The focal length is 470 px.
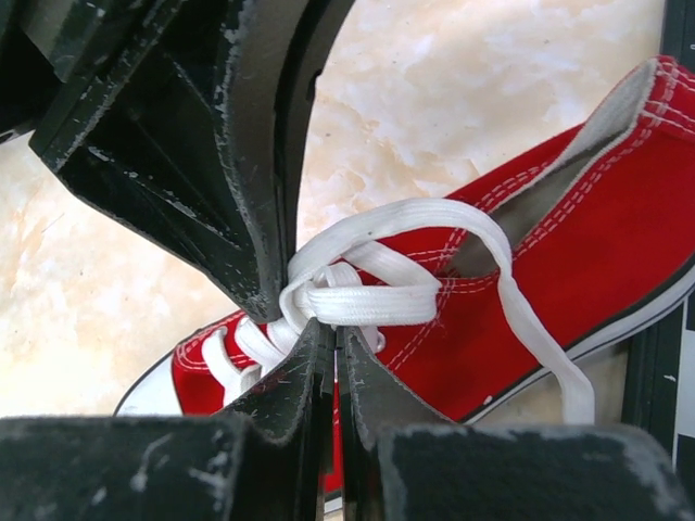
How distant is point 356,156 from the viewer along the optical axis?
25.2cm

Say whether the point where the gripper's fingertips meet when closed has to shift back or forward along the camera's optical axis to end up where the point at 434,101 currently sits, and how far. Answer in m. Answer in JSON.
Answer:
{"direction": "forward", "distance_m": 0.102}

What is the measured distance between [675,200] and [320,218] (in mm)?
155

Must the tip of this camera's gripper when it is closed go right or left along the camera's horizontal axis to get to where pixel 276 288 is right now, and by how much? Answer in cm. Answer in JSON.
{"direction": "left", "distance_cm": 1.8}

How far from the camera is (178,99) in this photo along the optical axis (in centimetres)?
10.7

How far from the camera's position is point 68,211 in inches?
11.77

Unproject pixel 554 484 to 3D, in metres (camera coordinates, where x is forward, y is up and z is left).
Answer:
(0.031, -0.015, -0.014)

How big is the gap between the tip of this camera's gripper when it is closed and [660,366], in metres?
0.114

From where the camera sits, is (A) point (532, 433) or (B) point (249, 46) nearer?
(A) point (532, 433)

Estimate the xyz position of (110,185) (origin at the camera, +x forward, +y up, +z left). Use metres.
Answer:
(0.132, 0.021, 0.067)

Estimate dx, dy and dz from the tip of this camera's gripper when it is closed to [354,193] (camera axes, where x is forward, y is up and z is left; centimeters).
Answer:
(9.6, 5.6, -0.7)

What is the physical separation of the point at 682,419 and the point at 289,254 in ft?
0.462

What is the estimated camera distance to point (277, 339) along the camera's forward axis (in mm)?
166

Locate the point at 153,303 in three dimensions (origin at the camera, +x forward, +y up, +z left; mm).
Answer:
(256, -23, 106)

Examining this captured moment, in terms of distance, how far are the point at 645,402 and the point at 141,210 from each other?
0.174 m

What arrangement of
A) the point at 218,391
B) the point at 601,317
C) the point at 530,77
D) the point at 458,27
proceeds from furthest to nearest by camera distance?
the point at 458,27, the point at 530,77, the point at 218,391, the point at 601,317

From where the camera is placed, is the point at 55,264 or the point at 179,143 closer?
the point at 179,143

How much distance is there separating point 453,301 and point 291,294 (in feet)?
0.188

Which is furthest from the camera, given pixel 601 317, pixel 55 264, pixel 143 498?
pixel 55 264

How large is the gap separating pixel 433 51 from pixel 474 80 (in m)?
0.032

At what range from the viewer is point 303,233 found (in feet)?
0.802

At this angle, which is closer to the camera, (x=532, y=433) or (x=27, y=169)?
(x=532, y=433)

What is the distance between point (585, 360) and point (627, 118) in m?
0.099

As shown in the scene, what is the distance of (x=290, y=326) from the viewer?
0.160 metres

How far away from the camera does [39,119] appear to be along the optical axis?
0.376ft

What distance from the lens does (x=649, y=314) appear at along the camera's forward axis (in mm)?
151

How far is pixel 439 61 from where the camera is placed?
259mm
